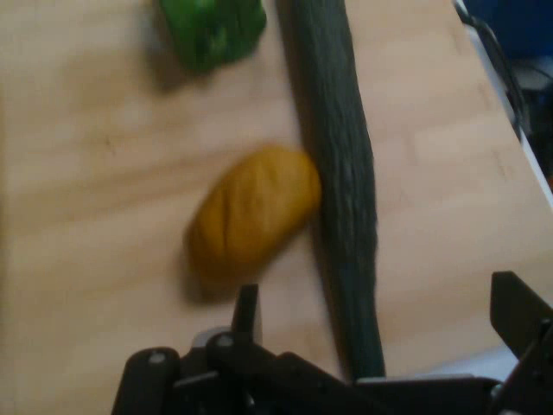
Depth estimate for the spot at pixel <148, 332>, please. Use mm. 306mm from the camera.
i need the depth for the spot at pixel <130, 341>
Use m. The camera is 0.303m from the spot at pixel <130, 341>.
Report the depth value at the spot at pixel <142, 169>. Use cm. Around 34.0cm.
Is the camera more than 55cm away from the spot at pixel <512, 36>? yes
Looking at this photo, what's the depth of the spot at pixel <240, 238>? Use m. Approximately 0.283m.
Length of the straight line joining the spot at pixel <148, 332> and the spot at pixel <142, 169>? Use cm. roughly 10.4cm
